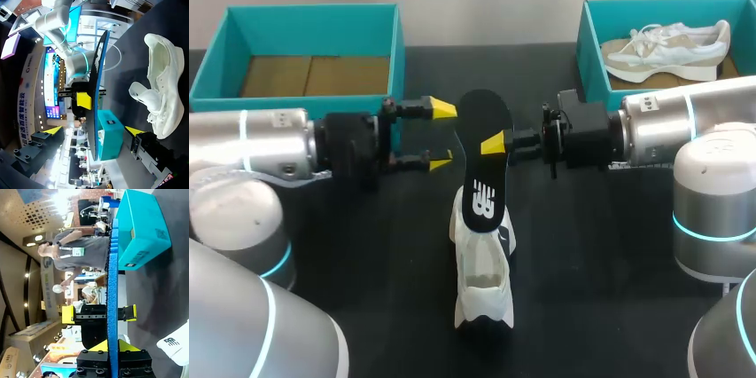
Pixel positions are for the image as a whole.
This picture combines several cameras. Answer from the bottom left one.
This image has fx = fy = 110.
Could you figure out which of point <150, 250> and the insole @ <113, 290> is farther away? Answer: Point <150, 250>
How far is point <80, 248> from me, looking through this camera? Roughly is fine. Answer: 110 centimeters
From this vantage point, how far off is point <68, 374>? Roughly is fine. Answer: 106 centimeters
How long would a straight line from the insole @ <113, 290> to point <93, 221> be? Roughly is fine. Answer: 650 centimeters
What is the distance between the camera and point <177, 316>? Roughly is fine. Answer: 27 centimeters
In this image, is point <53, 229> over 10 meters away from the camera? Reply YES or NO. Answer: NO
